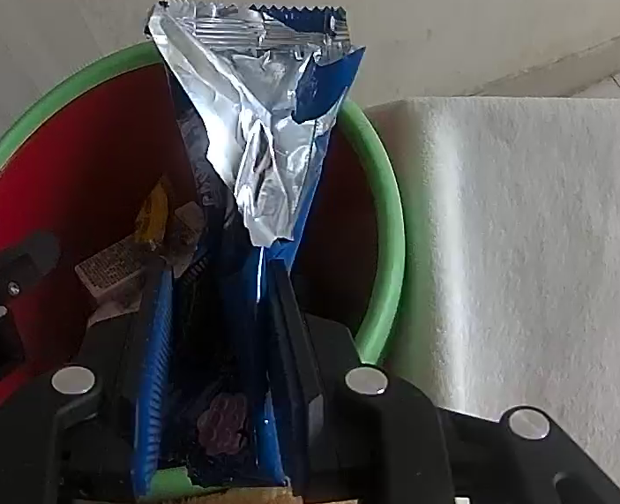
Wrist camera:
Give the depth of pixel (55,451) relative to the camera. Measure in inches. 2.4 inches, roughly.
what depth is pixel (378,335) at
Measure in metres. Its depth is about 0.214 metres.
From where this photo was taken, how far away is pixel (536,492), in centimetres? That's 6.1 centimetres.
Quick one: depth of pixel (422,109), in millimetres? Estimated at 286 millimetres.
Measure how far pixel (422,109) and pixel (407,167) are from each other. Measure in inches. About 1.6 inches, straight-line.
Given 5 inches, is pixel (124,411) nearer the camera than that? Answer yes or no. yes
